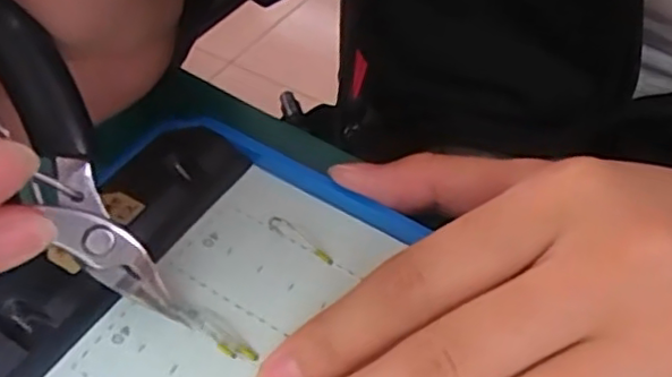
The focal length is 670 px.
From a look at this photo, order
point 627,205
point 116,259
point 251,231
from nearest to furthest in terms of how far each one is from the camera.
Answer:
point 627,205 < point 116,259 < point 251,231

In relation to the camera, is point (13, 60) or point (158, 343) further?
point (158, 343)

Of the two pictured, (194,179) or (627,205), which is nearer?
(627,205)

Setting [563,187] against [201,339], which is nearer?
[563,187]

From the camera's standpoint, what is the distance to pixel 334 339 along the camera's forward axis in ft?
0.500

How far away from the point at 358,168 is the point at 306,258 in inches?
1.08

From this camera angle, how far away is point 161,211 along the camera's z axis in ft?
0.633

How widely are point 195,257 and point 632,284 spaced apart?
0.365 ft

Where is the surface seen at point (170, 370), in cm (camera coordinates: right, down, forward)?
(-3.7, 4.2, 16.9)

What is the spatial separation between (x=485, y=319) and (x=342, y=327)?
0.110ft

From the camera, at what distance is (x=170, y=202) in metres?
0.195

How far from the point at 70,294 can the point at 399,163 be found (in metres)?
0.087

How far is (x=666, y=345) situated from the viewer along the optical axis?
129 mm

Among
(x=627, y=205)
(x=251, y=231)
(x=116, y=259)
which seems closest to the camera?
(x=627, y=205)

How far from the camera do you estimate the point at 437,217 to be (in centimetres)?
18.1

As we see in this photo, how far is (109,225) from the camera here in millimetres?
162

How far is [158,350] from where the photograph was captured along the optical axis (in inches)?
6.78

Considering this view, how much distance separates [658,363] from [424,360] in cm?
4.7

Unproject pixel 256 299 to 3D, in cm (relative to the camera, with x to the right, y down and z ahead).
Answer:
(-1.9, 2.8, 17.8)

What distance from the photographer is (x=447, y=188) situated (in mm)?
183

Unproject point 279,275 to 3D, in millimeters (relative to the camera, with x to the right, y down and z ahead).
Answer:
(-14, 22, 182)

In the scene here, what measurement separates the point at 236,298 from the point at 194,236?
0.023 metres

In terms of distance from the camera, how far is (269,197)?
0.197 meters
